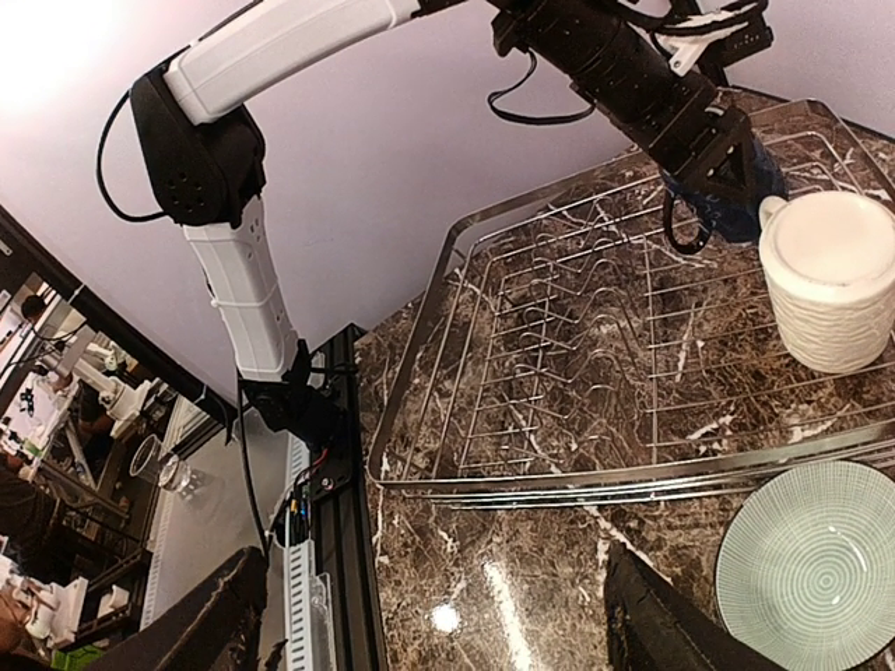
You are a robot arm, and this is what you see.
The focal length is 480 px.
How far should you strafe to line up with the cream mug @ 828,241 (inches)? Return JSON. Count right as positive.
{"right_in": 9}
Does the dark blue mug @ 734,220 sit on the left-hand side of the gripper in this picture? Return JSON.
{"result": false}
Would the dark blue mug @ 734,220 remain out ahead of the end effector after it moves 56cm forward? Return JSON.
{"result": false}
